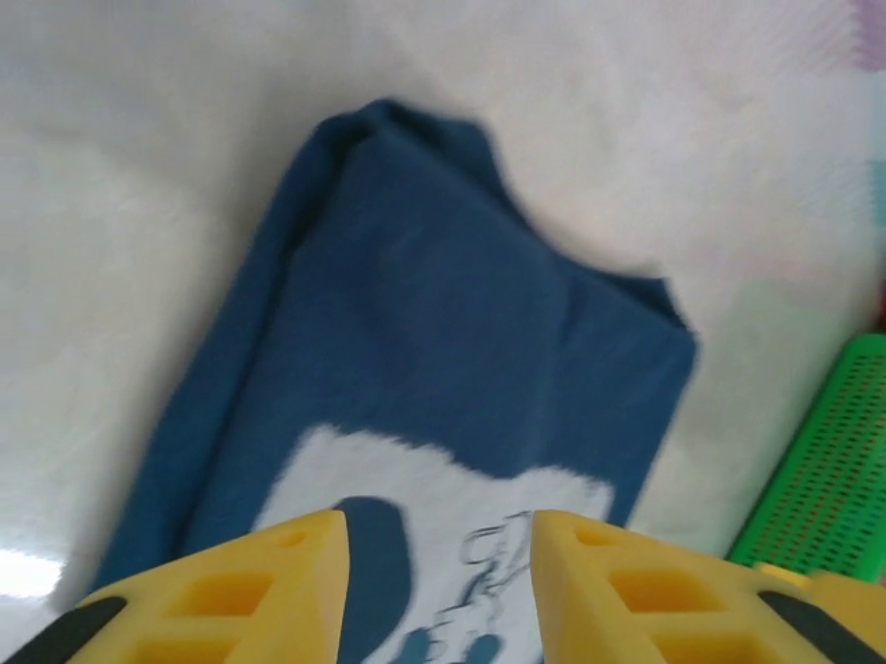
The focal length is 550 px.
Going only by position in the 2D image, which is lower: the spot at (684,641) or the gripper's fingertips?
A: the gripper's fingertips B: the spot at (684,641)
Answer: B
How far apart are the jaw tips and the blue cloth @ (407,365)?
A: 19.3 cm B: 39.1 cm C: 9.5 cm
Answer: C
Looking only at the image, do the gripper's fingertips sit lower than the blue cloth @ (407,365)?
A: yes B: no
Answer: A
